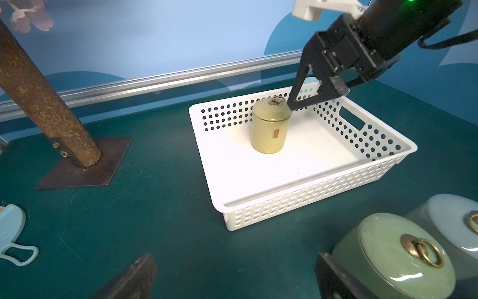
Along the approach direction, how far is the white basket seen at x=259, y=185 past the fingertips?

The white basket seen at x=259, y=185 is 7.9 in ahead.

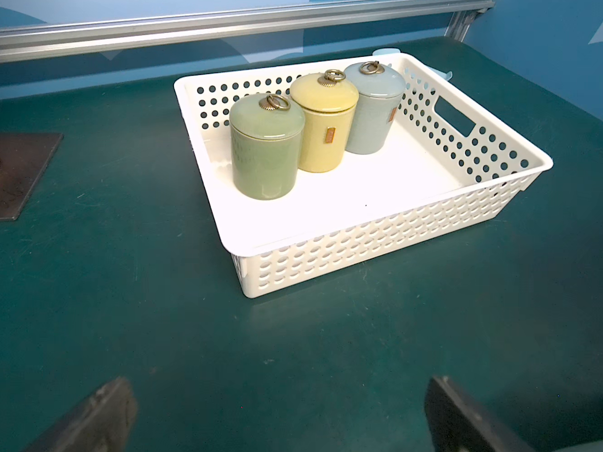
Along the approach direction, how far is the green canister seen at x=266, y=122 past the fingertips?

The green canister seen at x=266, y=122 is 9.4 in ahead.

